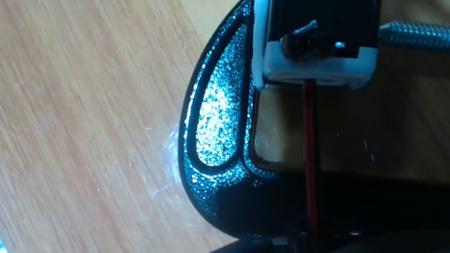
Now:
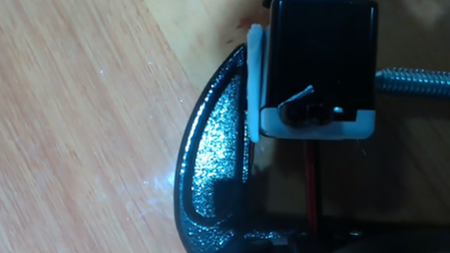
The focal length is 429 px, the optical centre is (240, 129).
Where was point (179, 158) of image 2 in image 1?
[184, 105]
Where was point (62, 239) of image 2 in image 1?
[64, 182]
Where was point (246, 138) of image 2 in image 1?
[251, 87]
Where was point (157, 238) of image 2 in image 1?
[158, 184]
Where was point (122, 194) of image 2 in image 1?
[124, 139]
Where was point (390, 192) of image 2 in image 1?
[393, 144]
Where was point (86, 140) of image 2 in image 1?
[90, 85]
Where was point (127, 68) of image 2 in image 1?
[133, 14]
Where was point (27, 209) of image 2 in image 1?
[30, 152]
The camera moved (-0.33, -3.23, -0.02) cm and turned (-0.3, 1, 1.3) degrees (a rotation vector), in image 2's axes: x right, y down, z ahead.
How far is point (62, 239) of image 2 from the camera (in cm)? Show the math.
In image 1: (64, 182)
Lens distortion: small
Corrected for the turn = (64, 182) rotated by (0.3, -1, -1.3) degrees = (57, 184)
Shift in y = 184 − 239 = -55 px
Pixels from centre = 184 − 129 = 55 px
Depth = (focal length × move down − pixels from centre × move ahead) ÷ shift = (429 × (-3.23) − 55 × (-0.02)) ÷ (-55) = (-1385.67 − (-1.1)) ÷ (-55) = -1384.57 ÷ (-55) = 25.2 cm
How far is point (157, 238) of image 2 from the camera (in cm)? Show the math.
In image 1: (158, 184)
Lens distortion: small
Corrected for the turn = (158, 184) rotated by (0.3, -1, -1.3) degrees = (152, 184)
Shift in y = 184 − 238 = -54 px
Pixels from centre = 184 − 129 = 55 px
Depth = (focal length × move down − pixels from centre × move ahead) ÷ shift = (429 × (-3.23) − 55 × (-0.02)) ÷ (-54) = (-1385.67 − (-1.1)) ÷ (-54) = -1384.57 ÷ (-54) = 25.6 cm
